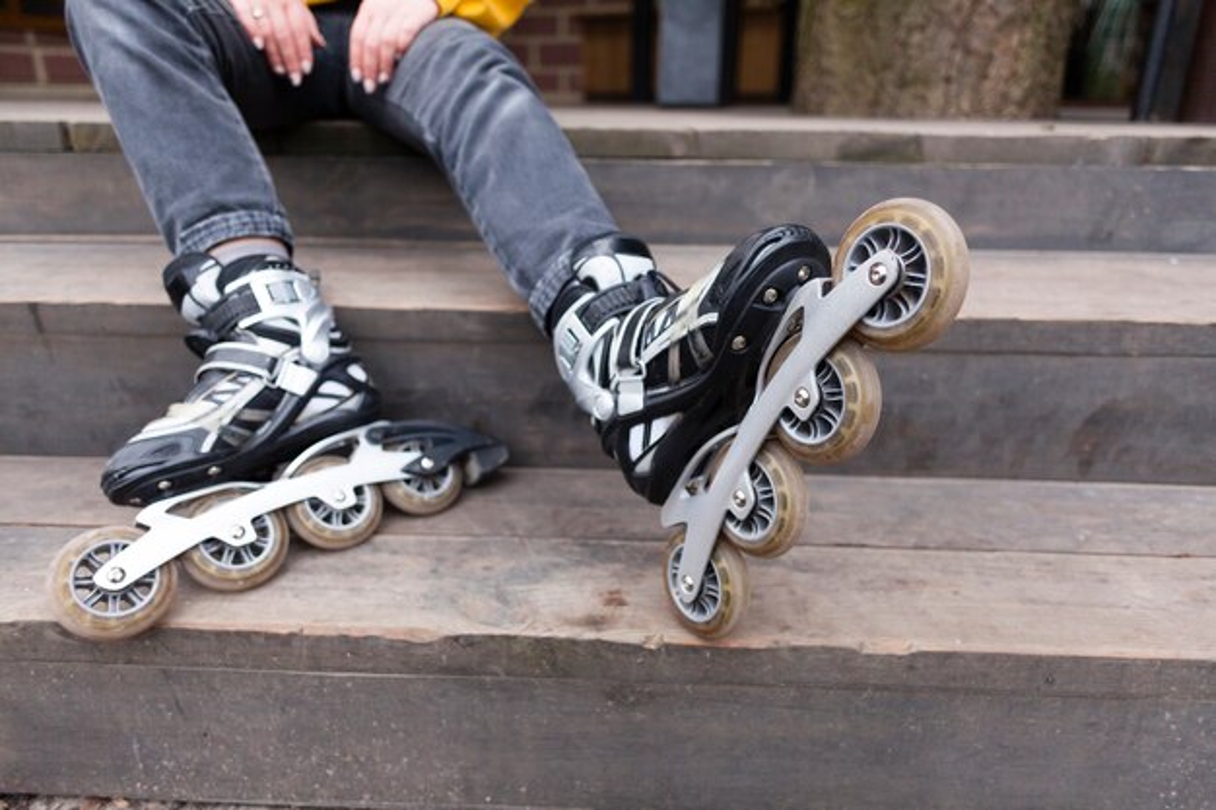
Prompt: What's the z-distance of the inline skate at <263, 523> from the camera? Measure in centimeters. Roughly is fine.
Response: It's about 71 cm away.

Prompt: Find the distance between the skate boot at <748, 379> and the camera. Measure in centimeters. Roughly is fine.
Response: Roughly 62 cm.

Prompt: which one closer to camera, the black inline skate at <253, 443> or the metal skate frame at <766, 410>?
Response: I'd say the metal skate frame.

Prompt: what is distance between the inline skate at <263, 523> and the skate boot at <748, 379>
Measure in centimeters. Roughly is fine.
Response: The distance is about 34 cm.

